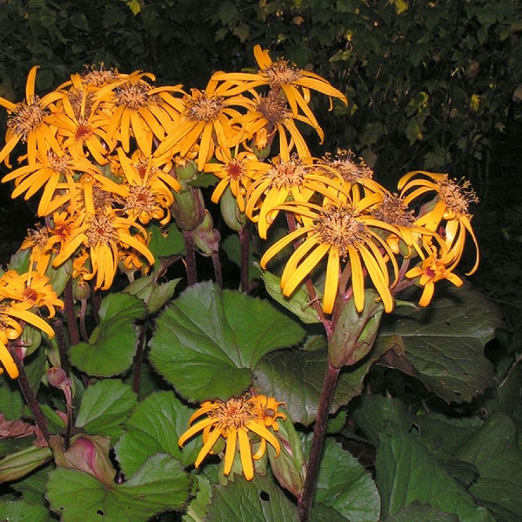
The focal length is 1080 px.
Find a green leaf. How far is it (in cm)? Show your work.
Location: (216, 340)
Endpoints: (150, 360), (293, 321)
Size in the image = sqrt((293 - 150)**2 + (360 - 321)**2) = 148 px
Real size ~ 11.9 cm
Depth = focal length * real size / size in the image = 1080 * 11.9 / 148 = 86.8 cm
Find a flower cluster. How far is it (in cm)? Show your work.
Location: (363, 227)
Endpoints: (246, 210), (477, 246)
Size in the image = sqrt((477 - 246)**2 + (246 - 210)**2) = 234 px
Real size ~ 16.2 cm
Depth = focal length * real size / size in the image = 1080 * 16.2 / 234 = 74.8 cm
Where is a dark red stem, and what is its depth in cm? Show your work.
Location: (70, 314)
Endpoints: (69, 279), (74, 344)
Size in the image = sqrt((74 - 69)**2 + (344 - 279)**2) = 65 px
Real size ~ 5.2 cm
Depth = focal length * real size / size in the image = 1080 * 5.2 / 65 = 86.4 cm
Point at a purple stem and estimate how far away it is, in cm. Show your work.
Location: (28, 392)
Endpoints: (8, 342), (48, 442)
Size in the image = sqrt((48 - 8)**2 + (442 - 342)**2) = 108 px
Real size ~ 7.7 cm
Depth = focal length * real size / size in the image = 1080 * 7.7 / 108 = 77.0 cm
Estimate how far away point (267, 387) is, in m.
0.816
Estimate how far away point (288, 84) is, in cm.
88.4
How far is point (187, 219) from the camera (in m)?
0.866
